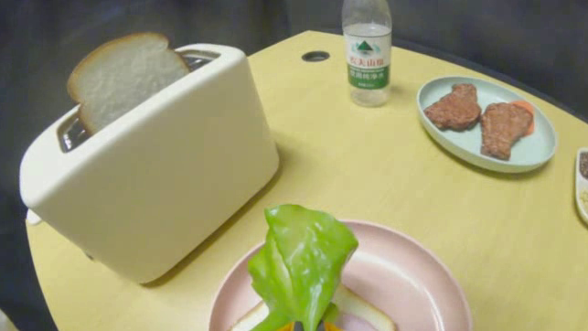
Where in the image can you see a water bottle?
[367,37]

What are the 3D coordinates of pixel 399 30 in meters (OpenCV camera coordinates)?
(0.239, -0.381, 0.622)

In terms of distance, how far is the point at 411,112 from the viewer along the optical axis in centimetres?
39.9

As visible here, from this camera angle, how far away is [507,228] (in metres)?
0.243

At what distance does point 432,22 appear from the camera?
0.547 m

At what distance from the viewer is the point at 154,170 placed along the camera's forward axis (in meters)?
0.207

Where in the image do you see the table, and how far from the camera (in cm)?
(361, 179), 32.1 cm

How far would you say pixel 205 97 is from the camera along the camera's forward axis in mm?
212

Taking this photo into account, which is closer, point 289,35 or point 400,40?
point 400,40

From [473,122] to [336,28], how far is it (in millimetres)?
527

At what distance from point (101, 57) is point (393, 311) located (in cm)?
31.7

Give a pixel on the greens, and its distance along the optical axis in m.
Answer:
[299,266], 0.139 m

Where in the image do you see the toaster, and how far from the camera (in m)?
(151, 161), 0.201 m

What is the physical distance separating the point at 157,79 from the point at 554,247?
409 mm

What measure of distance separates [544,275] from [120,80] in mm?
416

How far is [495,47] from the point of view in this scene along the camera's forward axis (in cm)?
47.6

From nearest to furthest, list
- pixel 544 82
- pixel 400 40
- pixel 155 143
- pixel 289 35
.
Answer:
pixel 155 143 → pixel 544 82 → pixel 400 40 → pixel 289 35

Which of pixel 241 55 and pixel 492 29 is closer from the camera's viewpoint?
pixel 241 55

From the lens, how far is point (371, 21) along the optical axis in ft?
1.017

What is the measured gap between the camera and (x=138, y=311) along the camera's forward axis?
0.243m

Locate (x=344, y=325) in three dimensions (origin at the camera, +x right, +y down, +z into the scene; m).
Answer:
(0.034, 0.126, 0.178)

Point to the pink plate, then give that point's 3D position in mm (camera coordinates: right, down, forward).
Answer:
[425,280], at (106, 103, 207)

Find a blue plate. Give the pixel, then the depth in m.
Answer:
(526,156), 0.297 m
